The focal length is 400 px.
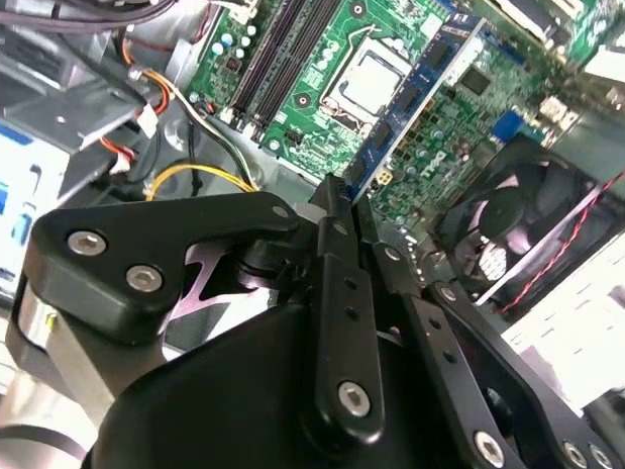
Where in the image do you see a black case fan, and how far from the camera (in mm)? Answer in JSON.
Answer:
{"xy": [514, 228], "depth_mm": 239}

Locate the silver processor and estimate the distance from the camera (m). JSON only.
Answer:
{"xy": [371, 81], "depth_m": 0.299}

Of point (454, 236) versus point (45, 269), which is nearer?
point (45, 269)

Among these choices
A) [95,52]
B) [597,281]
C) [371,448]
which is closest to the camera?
[371,448]

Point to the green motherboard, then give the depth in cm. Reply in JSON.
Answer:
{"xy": [432, 144], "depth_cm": 33.0}

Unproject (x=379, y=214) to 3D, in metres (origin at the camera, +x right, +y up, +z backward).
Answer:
(0.061, 0.018, -0.366)

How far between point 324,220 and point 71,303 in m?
0.073

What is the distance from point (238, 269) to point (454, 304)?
0.062m

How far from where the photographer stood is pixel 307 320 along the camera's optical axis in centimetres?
8.4

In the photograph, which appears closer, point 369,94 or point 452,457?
point 452,457

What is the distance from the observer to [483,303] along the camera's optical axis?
24.0cm

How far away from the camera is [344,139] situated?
0.328 meters

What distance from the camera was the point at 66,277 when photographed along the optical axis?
6.7 cm

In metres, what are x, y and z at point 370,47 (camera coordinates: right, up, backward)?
(0.042, 0.137, -0.289)

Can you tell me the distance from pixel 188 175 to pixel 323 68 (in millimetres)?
149

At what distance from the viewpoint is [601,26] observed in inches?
11.16

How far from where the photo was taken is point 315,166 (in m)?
0.340

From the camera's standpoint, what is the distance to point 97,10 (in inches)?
8.62

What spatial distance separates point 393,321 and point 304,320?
0.084 ft

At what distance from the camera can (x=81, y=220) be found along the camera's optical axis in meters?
0.076
